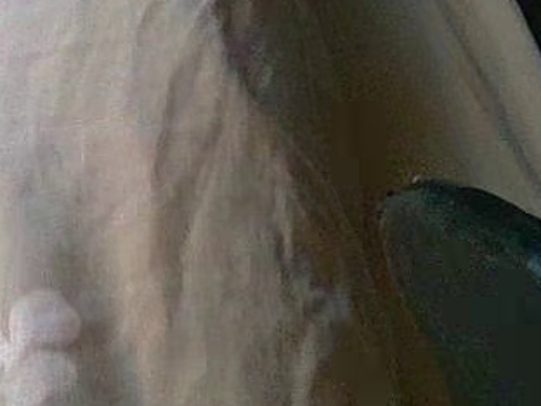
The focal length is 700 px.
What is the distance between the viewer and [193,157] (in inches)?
8.60

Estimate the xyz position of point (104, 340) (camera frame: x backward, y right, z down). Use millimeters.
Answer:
(-186, -45, 37)

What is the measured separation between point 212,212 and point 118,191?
0.096 feet

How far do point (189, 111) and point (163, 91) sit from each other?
0.012 meters

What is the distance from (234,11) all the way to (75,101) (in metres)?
0.070

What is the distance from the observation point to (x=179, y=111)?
0.741 feet

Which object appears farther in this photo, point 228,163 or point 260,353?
point 228,163

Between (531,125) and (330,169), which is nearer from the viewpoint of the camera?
(330,169)

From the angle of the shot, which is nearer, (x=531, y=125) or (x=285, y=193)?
(x=285, y=193)

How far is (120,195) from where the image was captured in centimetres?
20.9

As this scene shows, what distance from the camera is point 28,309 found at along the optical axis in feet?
0.629

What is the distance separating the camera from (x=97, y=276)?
19.5 cm

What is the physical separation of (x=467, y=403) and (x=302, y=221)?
134 millimetres

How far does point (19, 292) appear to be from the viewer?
0.195 m

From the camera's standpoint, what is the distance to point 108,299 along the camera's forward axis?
0.630 ft

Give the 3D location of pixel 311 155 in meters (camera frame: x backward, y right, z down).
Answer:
(-0.247, 0.013, -0.017)

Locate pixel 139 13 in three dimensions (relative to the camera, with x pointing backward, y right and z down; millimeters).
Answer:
(-247, -47, -69)

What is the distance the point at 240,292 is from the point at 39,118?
92 millimetres

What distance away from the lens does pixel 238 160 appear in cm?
22.2

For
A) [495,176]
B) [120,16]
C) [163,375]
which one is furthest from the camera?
[495,176]

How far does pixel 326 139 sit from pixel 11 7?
0.131 m

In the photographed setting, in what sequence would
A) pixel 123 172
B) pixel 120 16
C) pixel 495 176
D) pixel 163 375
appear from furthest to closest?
1. pixel 495 176
2. pixel 120 16
3. pixel 123 172
4. pixel 163 375

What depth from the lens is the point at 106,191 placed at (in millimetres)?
210
